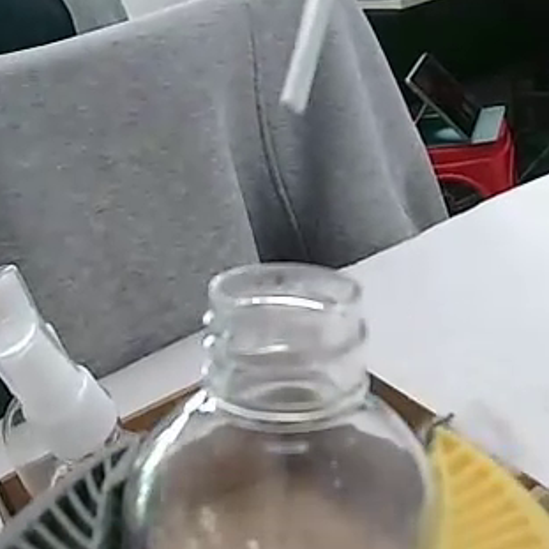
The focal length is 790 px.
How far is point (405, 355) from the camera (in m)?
0.431
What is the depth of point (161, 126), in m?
0.494
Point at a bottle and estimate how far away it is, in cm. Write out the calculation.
Position in the image: (279, 507)
Opposite edges: (126, 496), (431, 496)
Apparent size = 431 − 126 = 305 px
Physical size ≈ 3.9 cm
Distance from the camera = focal length × physical size ÷ apparent size = 790 × 3.9 ÷ 305 = 10.1 cm
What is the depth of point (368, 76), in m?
0.599
